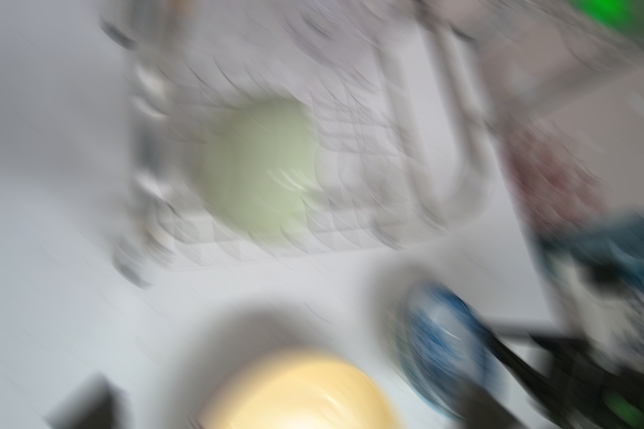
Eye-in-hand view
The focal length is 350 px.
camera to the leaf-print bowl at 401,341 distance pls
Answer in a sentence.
Seen from the camera, the leaf-print bowl at 401,341 lies at a depth of 14.6 in.

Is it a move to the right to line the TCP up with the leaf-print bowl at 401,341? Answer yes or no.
Yes.

